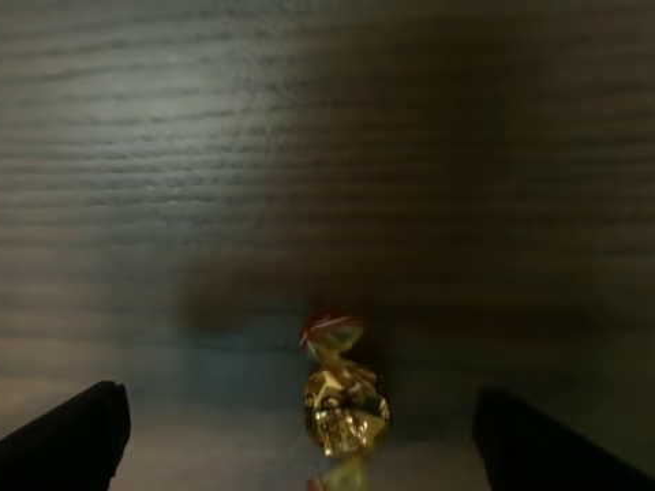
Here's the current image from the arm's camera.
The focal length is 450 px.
**Checking: how far is the surface at (156,107) from the surface at (197,360), in m?**
0.063

**Checking: how far is the surface at (512,318) from the surface at (429,209), in m?**
0.034

**Checking: how far is the surface at (587,235) from the surface at (294,393), in m?**
0.080

**How far is the surface at (294,393) from me, looking through this camera, in m?**
0.115

**How far does the surface at (429,209) lie from the point of view of this shot, in m?**
0.104

**More than 0.2 m between the camera and the surface at (512,318)? (Y/N)**
N

**For this image, determine the depth of the surface at (587,235). [m]**
0.105

